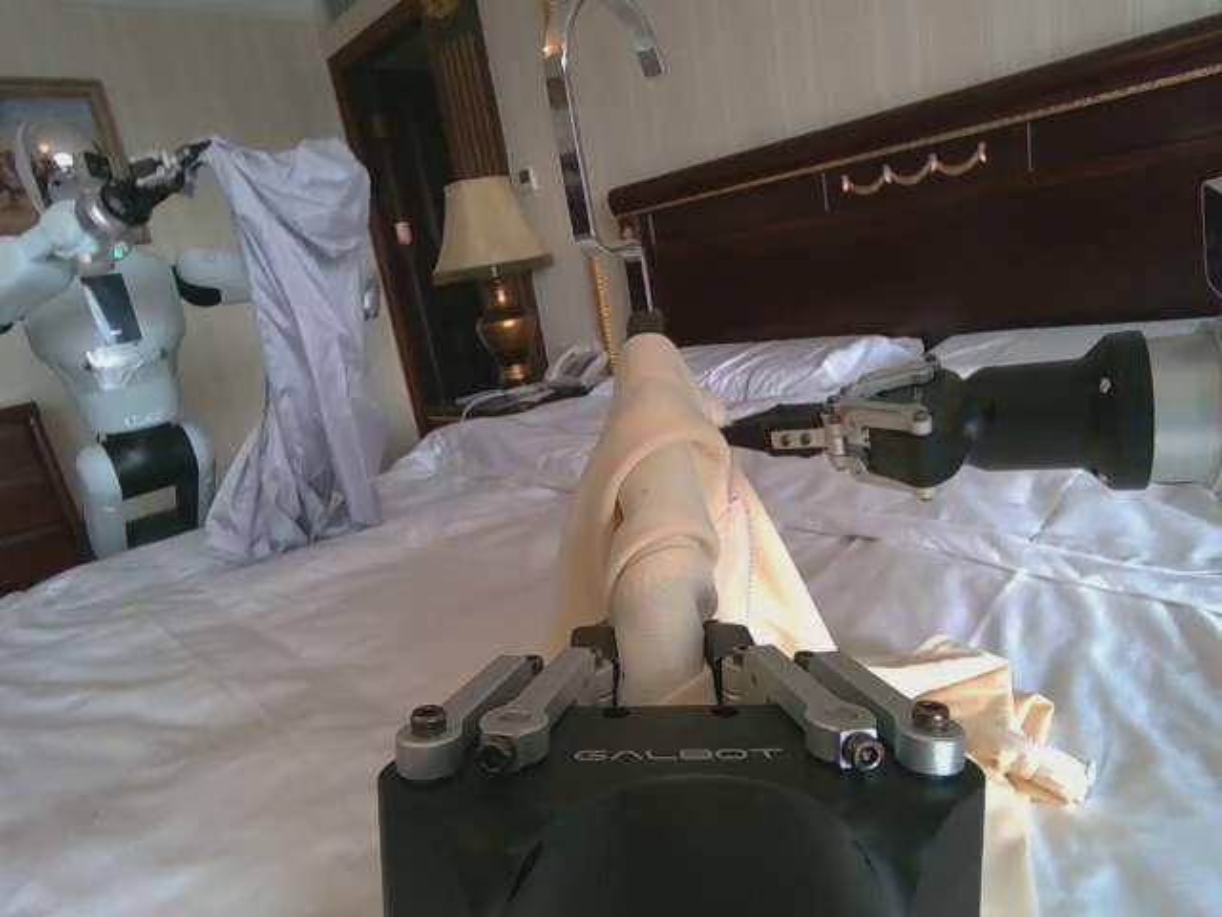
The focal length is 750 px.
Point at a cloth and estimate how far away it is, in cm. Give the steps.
Position in the image: (298, 482)
Edges: (294, 149), (294, 547)
Apparent size = 547 - 149 = 398 px
Physical size ≈ 62.5 cm
Distance from the camera = focal length * physical size / apparent size = 750 * 62.5 / 398 = 117.8 cm
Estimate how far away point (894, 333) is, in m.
1.919
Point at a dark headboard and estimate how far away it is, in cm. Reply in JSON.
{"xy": [1028, 199], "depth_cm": 160.4}
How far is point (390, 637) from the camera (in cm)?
84.9
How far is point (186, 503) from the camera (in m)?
1.880
